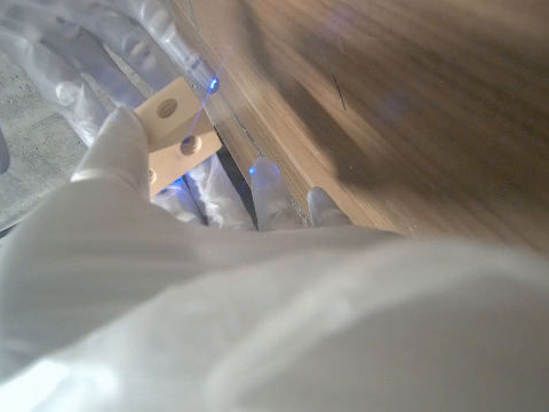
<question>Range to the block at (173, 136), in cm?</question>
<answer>12.4 cm.</answer>
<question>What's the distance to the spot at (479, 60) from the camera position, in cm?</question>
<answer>9.7 cm.</answer>
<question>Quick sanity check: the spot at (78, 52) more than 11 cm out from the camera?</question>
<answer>Yes.</answer>
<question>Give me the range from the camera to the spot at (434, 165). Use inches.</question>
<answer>5.2 in.</answer>
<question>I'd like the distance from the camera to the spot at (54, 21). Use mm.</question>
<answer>139 mm.</answer>
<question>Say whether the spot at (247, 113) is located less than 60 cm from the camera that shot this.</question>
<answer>Yes.</answer>
